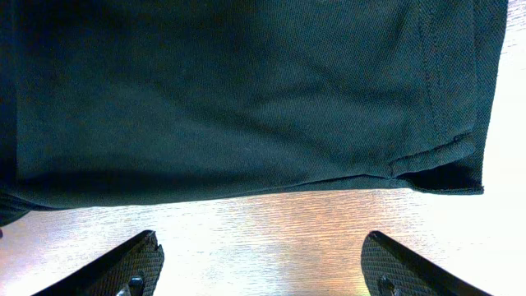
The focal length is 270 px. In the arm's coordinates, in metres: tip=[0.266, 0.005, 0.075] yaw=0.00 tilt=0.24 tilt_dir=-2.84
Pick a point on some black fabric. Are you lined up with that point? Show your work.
Black fabric: at (179, 101)
Where the gripper would land: (292, 140)
Offset right in the picture ≈ -0.075 m
Offset up in the picture ≈ 0.018 m
Picture right, in the arm's axes = (cos(yaw), sin(yaw)) = (cos(0.00), sin(0.00)) = (1.000, 0.000)
Picture up, in the arm's axes = (-sin(yaw), cos(yaw)) = (0.000, 1.000)
Move = offset right * picture right + offset up * picture up = -0.075 * (1.000, 0.000) + 0.018 * (0.000, 1.000) = (-0.075, 0.018) m
Goal = tip + move = (0.266, 0.005) + (-0.075, 0.018) = (0.191, 0.023) m
Length of the move = sqrt((-0.075)^2 + 0.018^2) = 0.077 m
Lined up (within 0.02 m)? 0.077 >= 0.02, so no
